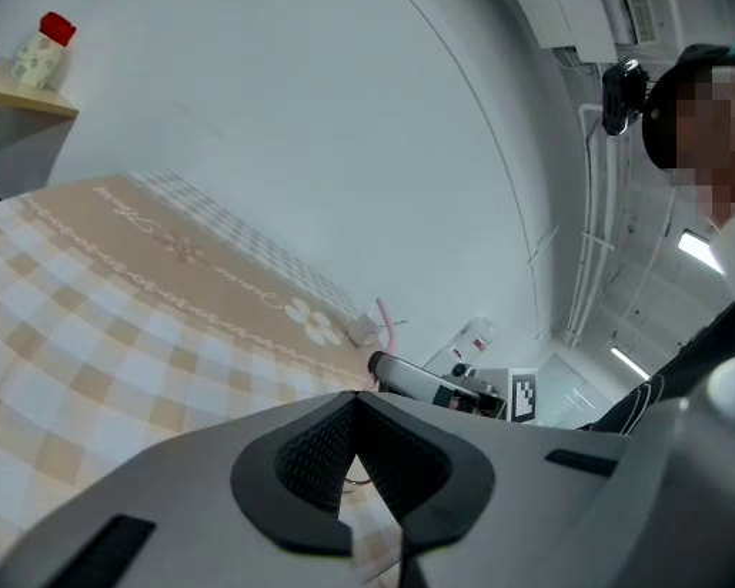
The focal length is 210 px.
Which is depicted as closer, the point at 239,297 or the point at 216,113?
the point at 239,297

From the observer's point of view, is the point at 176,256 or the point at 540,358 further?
the point at 540,358

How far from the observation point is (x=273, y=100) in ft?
1.86

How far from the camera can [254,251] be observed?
58.2cm

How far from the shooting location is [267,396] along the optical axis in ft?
0.80

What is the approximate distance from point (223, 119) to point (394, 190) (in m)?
0.77

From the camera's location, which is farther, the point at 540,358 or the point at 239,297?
the point at 540,358

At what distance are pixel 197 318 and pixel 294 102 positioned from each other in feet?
2.71

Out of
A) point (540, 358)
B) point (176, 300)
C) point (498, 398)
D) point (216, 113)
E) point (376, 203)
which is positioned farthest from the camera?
point (540, 358)

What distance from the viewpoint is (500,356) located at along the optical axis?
254.6cm

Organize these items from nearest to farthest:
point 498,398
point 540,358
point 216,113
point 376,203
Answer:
1. point 498,398
2. point 216,113
3. point 376,203
4. point 540,358

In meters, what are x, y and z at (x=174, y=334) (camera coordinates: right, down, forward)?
(-0.219, 0.050, 0.193)

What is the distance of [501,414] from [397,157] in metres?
1.01

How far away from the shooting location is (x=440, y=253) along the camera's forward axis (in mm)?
1260

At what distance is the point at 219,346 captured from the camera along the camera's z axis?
0.24m

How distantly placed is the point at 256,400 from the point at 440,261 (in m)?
1.26

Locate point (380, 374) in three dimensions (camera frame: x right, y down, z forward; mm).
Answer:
(12, 73, 190)

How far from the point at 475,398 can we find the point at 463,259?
1326 mm

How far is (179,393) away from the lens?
15.3 cm

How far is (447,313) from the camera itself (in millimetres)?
1592

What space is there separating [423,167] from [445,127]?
0.816 ft

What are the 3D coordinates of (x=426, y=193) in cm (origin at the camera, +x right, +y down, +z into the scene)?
(30.4, -51.3, 102.4)

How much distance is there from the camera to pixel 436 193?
1.05m
